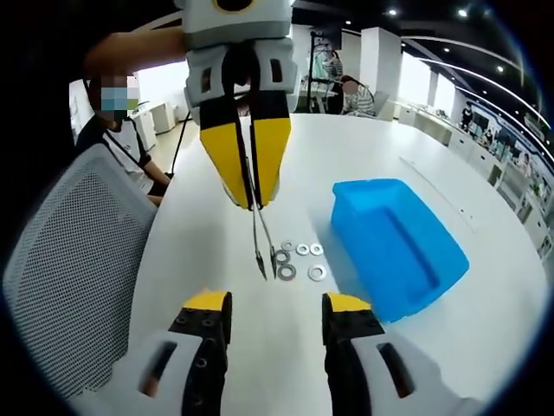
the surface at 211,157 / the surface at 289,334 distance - 0.150 meters
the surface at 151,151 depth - 2.535 meters
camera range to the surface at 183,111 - 3.493 meters
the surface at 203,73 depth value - 0.090 meters
